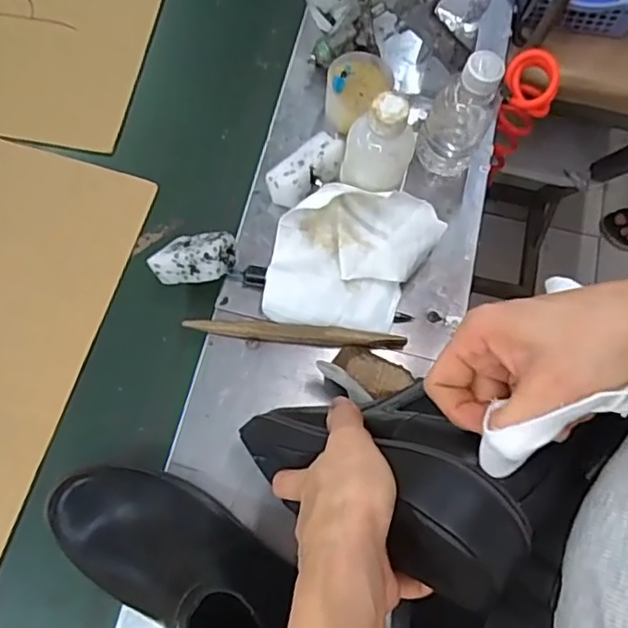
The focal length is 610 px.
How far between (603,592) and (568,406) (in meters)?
0.077

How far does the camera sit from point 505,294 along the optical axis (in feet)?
4.618

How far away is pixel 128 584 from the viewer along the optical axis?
1.392 ft

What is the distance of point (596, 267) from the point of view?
1.499 m

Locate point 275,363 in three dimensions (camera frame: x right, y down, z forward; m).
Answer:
(-0.035, 0.045, 0.549)

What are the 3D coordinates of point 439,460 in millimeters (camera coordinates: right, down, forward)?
(61, 71, 293)

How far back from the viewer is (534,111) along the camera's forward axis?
675 mm

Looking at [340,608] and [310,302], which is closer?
[340,608]

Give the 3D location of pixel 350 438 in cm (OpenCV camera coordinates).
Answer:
(1.8, 6.2, 30.0)

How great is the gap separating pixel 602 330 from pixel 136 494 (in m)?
0.353

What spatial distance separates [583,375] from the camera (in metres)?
0.261

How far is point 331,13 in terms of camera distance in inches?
25.44

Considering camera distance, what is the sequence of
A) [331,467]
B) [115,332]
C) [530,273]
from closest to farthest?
[331,467]
[115,332]
[530,273]

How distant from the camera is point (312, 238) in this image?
57.0cm

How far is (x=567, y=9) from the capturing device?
2.292 ft

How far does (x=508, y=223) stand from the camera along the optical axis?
1.460m

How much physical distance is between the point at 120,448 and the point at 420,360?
0.921 ft

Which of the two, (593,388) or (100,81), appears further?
(100,81)

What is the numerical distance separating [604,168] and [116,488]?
0.962 meters

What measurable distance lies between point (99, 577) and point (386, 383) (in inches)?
10.40

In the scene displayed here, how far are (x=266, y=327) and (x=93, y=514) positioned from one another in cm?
20.5

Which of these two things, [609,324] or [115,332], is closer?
[609,324]

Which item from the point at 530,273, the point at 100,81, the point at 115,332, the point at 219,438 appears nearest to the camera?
the point at 219,438
